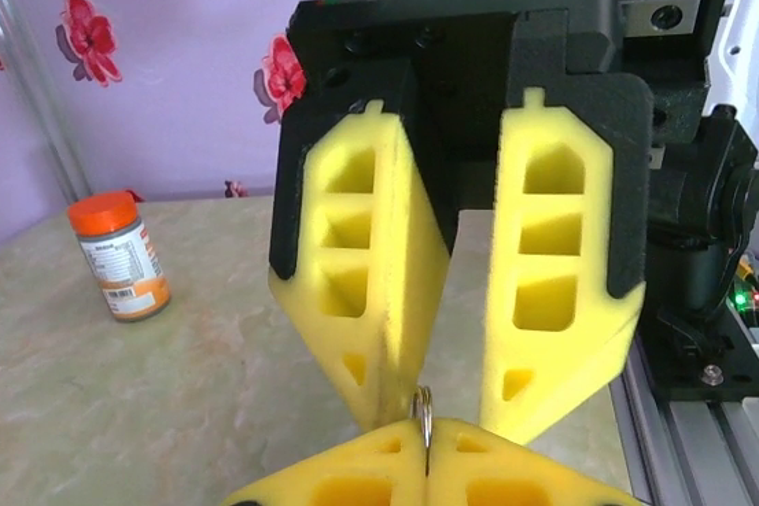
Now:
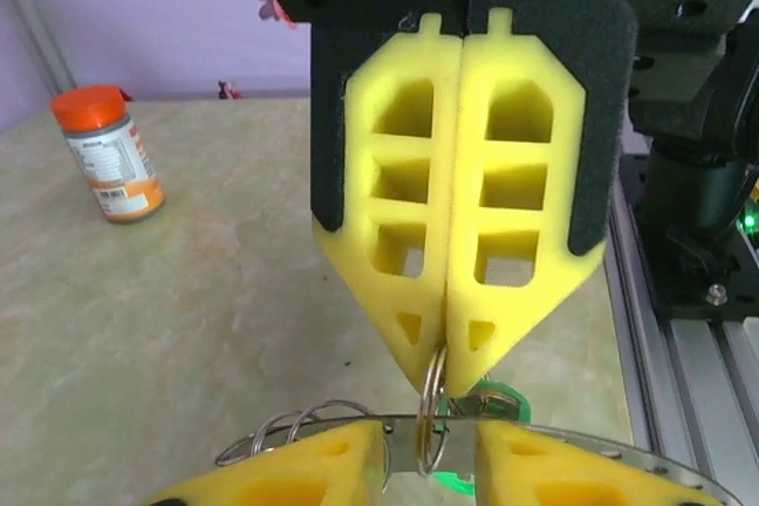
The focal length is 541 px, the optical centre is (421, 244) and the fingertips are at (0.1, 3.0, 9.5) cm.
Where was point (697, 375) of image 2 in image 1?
[700, 456]
